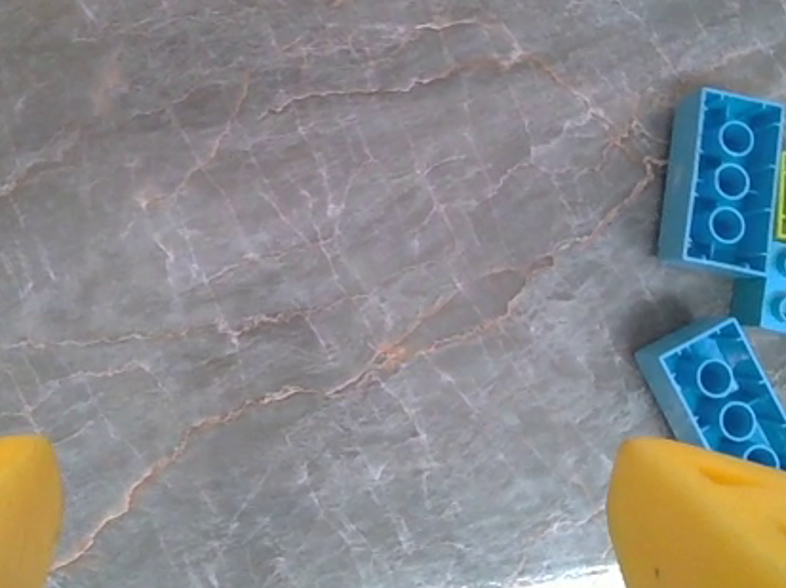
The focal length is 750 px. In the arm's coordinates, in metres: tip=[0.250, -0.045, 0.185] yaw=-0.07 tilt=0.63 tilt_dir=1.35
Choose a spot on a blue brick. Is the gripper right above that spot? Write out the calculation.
Blue brick: at (720, 196)
Going straight down, the gripper lands at: (287, 373)
Error right in the image ≈ 0.154 m
Error up in the image ≈ 0.060 m
Image right, in the arm's axes = (cos(yaw), sin(yaw)) = (cos(-0.07), sin(-0.07)) = (0.998, -0.070)
Image up, in the arm's axes = (-sin(yaw), cos(yaw)) = (0.070, 0.998)
Move = error right × image right + error up × image up = 0.154 × (0.998, -0.070) + 0.060 × (0.070, 0.998) = (0.158, 0.049) m
New position = tip + move = (0.250, -0.045) + (0.158, 0.049) = (0.408, 0.004) m
Distance to move = √(0.158² + 0.049²) = 0.165 m
Lined up (within 0.02 m)? 0.165 ≥ 0.02, so no
